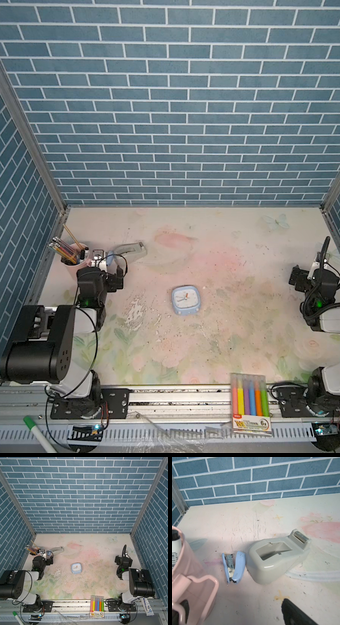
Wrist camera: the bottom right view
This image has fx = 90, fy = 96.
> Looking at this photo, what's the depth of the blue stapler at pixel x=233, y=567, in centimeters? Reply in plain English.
The estimated depth of the blue stapler at pixel x=233, y=567 from the camera is 16.6 cm.
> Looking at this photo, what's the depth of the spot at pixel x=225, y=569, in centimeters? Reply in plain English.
The estimated depth of the spot at pixel x=225, y=569 from the camera is 16.0 cm.
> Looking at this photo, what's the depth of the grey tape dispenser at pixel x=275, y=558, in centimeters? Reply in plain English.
The estimated depth of the grey tape dispenser at pixel x=275, y=558 from the camera is 15.5 cm.
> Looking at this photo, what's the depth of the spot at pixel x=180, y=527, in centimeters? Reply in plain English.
The estimated depth of the spot at pixel x=180, y=527 from the camera is 26.7 cm.
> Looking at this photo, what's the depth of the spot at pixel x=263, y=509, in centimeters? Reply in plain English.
The estimated depth of the spot at pixel x=263, y=509 from the camera is 35.7 cm.
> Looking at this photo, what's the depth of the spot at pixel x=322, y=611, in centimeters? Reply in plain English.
The estimated depth of the spot at pixel x=322, y=611 from the camera is 15.8 cm.
